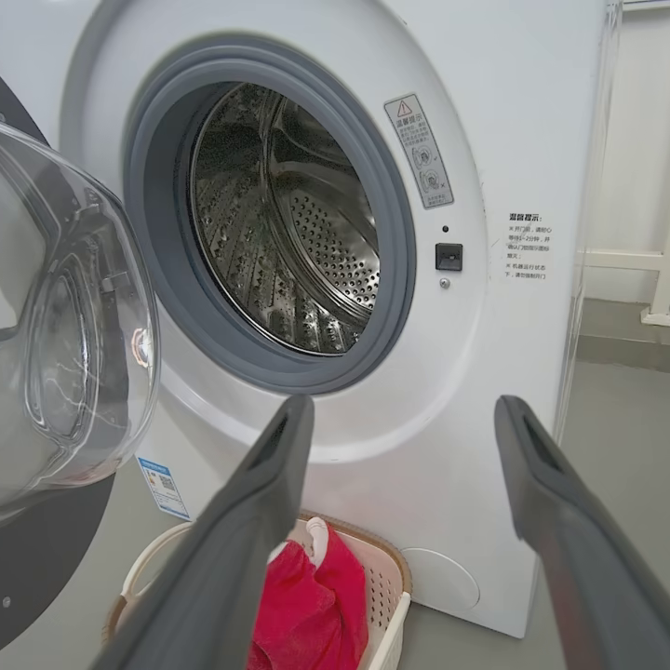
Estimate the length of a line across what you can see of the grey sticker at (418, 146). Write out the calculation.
Actual size ≈ 8.1 cm
Edges: (399, 98), (442, 205)
Size in the image = sqrt((442 - 399)^2 + (205 - 98)^2) = 115 px
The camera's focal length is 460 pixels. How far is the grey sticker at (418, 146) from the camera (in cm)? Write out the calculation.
Depth = focal length * actual size / size in the image = 460 * 8.1 / 115 = 32.4 cm
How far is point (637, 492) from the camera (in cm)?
75.3
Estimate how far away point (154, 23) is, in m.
0.377
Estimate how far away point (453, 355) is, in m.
0.404
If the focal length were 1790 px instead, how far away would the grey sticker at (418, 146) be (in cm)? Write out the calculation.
Depth = focal length * actual size / size in the image = 1790 * 8.1 / 115 = 126.1 cm
